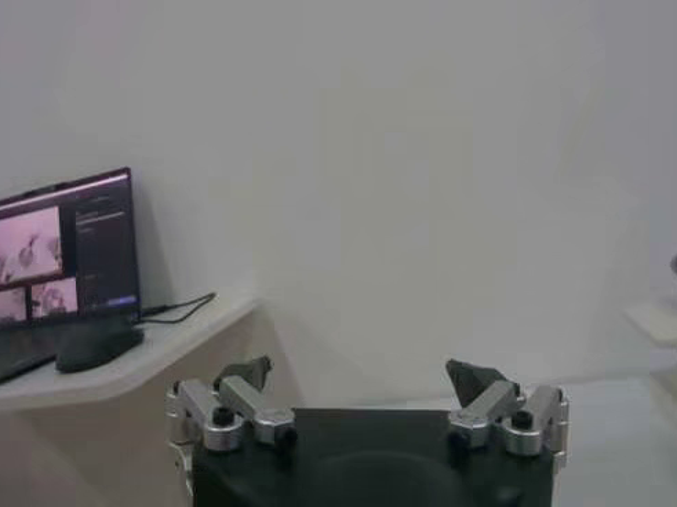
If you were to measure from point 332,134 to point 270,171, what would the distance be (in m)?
0.119

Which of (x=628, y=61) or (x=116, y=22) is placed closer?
(x=628, y=61)

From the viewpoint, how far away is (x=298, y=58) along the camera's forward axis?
2.325 feet

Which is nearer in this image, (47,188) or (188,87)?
(188,87)

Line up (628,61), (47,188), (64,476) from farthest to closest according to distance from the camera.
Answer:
(64,476)
(47,188)
(628,61)

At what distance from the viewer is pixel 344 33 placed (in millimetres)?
687

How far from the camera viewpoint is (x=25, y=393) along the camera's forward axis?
0.455 metres

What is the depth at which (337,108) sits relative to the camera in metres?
0.703

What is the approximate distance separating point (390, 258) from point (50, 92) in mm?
689

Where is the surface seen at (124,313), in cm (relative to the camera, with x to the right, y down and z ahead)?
(-35.6, 10.0, 75.7)

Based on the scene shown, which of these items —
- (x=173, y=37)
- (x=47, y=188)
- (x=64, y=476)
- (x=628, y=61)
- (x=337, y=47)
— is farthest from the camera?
(x=64, y=476)

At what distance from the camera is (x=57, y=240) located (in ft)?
2.664

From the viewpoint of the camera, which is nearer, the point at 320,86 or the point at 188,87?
the point at 320,86

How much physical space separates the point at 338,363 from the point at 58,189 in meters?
0.590

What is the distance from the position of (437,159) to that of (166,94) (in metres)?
0.470

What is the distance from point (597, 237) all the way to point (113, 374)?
63.6 cm

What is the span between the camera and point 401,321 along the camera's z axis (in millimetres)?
717

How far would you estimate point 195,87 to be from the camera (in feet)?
2.486

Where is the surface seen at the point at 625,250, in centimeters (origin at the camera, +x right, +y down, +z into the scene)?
(40.1, -0.5, 62.5)

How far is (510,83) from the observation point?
638 mm

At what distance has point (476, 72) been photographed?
2.124 feet

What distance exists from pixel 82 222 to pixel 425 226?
1.950ft

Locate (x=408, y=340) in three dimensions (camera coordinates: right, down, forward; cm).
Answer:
(11.2, 13.9, 71.7)
